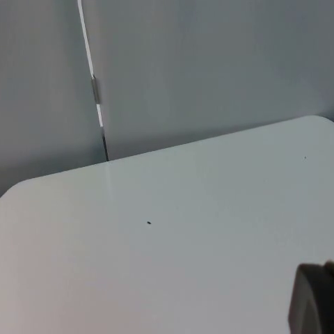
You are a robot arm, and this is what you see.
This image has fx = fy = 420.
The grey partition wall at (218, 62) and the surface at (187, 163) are 151 millimeters apart.
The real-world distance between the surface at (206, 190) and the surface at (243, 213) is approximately 60 millimeters.
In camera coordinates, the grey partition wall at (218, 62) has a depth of 552 millimeters.
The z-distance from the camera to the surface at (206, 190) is 592 millimeters.
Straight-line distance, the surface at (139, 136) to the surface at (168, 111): 61 millimeters.
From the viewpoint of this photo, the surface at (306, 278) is 110 millimeters away.
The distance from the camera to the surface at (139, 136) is 630 millimeters.
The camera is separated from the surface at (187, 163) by 620 millimeters.
